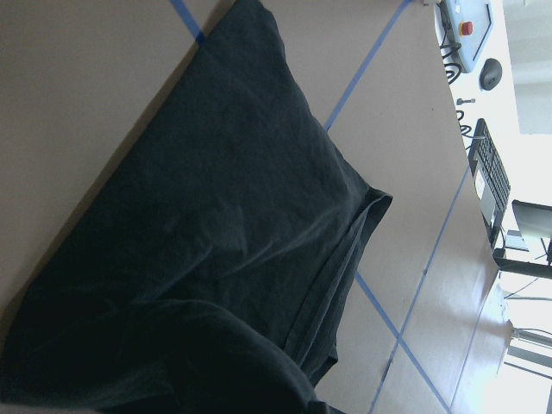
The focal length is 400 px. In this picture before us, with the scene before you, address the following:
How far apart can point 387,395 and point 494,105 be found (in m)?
0.982

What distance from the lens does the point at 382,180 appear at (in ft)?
1.803

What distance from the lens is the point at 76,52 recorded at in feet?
0.829

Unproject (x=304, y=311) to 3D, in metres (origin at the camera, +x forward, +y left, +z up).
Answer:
(0.442, -0.031, -0.113)

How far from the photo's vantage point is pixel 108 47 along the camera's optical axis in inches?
10.49

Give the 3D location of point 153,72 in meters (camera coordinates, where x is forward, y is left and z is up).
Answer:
(0.292, 0.089, 0.099)

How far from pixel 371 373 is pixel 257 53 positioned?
1.490 feet

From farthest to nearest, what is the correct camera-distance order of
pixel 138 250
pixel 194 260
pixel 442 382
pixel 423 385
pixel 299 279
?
pixel 442 382
pixel 423 385
pixel 299 279
pixel 194 260
pixel 138 250

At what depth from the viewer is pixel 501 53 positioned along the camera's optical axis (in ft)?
3.907

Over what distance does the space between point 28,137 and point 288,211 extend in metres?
0.240

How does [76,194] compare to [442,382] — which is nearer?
[76,194]

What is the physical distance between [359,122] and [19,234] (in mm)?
383

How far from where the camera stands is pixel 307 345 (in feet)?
1.452

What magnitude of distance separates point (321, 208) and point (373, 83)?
188 mm

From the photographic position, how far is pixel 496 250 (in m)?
1.023

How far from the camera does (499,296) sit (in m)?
1.070

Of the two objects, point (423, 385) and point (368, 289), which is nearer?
point (368, 289)

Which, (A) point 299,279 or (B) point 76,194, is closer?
(B) point 76,194

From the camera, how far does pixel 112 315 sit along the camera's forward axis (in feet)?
0.823

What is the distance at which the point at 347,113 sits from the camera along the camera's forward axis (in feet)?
1.559

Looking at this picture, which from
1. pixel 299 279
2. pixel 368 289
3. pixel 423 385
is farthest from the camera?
pixel 423 385

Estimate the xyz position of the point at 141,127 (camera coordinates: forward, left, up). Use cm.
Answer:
(29.0, 9.7, 5.9)

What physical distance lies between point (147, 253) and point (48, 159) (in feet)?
0.296
